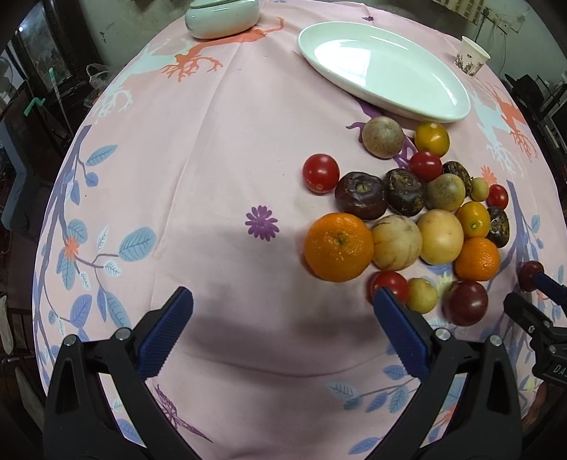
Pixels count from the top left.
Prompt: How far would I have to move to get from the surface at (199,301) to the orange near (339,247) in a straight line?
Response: Around 4.1 inches.

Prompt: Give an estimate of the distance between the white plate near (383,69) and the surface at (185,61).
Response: Around 11.5 inches.

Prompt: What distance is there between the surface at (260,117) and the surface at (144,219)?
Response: Around 5.7 inches.

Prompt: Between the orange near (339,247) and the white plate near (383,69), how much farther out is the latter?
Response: Around 3.9 inches.

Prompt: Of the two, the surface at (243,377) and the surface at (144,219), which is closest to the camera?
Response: The surface at (243,377).

